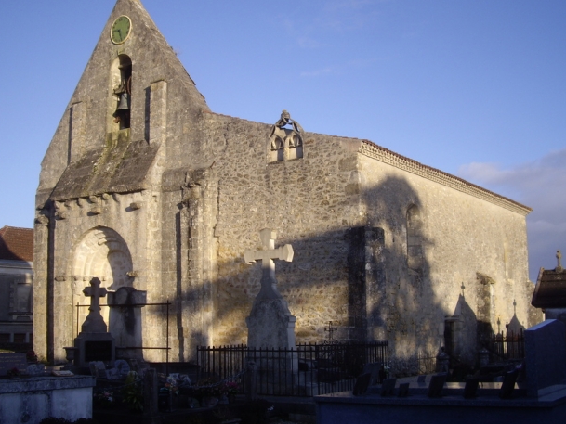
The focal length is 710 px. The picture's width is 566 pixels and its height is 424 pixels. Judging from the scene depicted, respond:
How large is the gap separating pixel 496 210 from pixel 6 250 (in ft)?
70.2

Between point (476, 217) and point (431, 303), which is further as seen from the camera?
point (476, 217)

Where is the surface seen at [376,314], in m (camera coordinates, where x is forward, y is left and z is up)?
(16.25, -2.14, -2.33)

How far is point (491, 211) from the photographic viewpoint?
84.2ft

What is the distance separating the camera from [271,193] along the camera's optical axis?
18.2 metres

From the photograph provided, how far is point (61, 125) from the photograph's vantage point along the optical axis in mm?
22904

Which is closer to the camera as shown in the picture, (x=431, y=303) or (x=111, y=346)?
(x=111, y=346)

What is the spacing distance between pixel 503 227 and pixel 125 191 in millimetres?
14485

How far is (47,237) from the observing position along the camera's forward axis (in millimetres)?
22112

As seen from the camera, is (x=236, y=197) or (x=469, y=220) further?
(x=469, y=220)

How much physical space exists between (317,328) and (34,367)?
823cm

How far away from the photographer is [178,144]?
19807 millimetres

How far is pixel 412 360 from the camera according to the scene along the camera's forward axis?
1854 centimetres

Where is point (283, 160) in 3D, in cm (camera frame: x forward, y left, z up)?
(1808, -2, 131)

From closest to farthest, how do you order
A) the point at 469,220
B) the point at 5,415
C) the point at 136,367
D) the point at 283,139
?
the point at 5,415
the point at 136,367
the point at 283,139
the point at 469,220

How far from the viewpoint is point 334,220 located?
55.9ft

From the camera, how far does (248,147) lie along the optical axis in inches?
737

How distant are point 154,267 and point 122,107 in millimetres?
5318

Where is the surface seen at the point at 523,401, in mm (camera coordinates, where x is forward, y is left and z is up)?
(6029, -2022, -1593)

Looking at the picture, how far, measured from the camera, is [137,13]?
21.4m

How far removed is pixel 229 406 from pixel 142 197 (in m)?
8.97

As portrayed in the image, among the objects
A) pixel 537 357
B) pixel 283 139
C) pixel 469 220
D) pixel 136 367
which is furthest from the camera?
pixel 469 220

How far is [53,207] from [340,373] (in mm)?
11719
